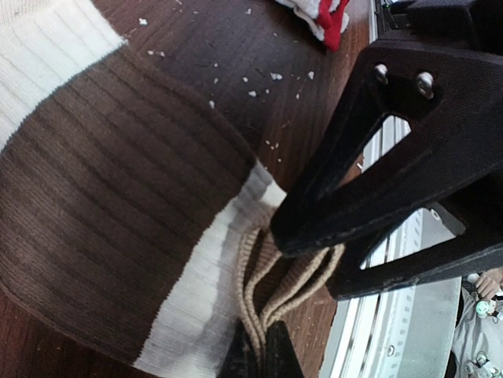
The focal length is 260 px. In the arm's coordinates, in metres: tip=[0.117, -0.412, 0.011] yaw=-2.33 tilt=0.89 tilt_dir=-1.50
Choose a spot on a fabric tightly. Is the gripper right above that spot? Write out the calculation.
Fabric tightly: pixel (325, 16)
Spot straight below the gripper: (261, 331)
Offset right in the picture ~ 0.046 m
Offset up in the picture ~ 0.177 m
Picture right, in the arm's axes = (cos(yaw), sin(yaw)) = (cos(-2.33), sin(-2.33)) = (-0.688, -0.725)
Picture up, in the arm's axes = (-sin(yaw), cos(yaw)) = (0.725, -0.688)
Move = offset right * picture right + offset up * picture up = 0.046 * (-0.688, -0.725) + 0.177 * (0.725, -0.688) = (0.097, -0.155) m
Goal = tip + move = (0.117, -0.412) + (0.097, -0.155) = (0.214, -0.567) m
Length of the move = sqrt(0.097**2 + (-0.155)**2) = 0.183 m
Lined up (within 0.02 m)? 0.183 >= 0.02, so no
